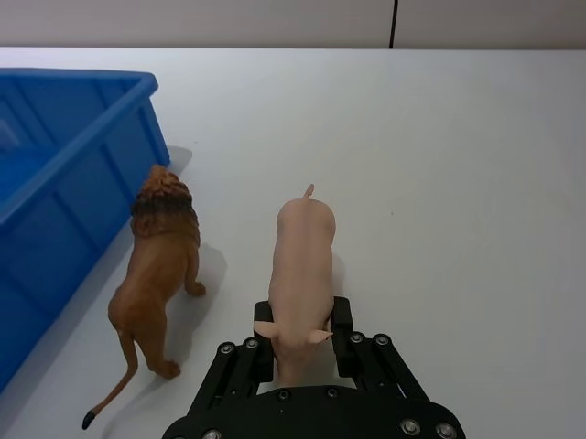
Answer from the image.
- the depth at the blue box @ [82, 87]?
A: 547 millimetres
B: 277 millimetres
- B
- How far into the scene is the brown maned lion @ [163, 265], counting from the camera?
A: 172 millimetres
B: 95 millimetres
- A
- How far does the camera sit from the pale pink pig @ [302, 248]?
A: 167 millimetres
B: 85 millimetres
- A
